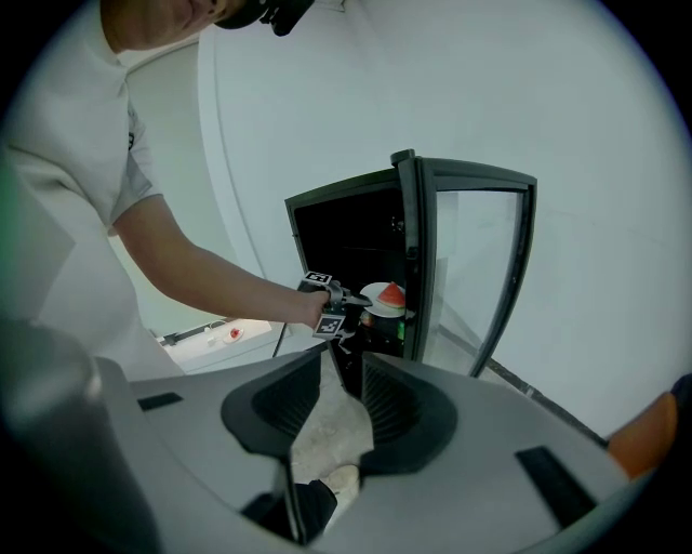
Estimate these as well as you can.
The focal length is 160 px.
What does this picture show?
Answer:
It shows a wide-angle view from a gripper as a person reaches toward an open black cabinet with a glass door.
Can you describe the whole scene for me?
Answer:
A person in a white short-sleeved top is reaching toward a small dark cabinet with its glass door open. A plate with a red, wedge-shaped item that looks like a slice of watermelon is at the cabinet's opening. The dark jaws of a gripper fill the lower part of the view, and the walls are pale.
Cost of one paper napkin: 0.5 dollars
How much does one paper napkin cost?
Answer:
0.5 dollars
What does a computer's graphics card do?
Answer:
It produces the images that are shown on the screen.
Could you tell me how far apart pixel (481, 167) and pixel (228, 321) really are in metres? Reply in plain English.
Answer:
distance from pixel (481, 167) to pixel (228, 321) is roughly 1.506 m
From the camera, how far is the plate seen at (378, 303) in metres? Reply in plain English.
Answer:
The camera's distance to the plate seen at (378, 303) comes out to 0.450 m.
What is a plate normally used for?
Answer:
It is normally used for holding or serving food.
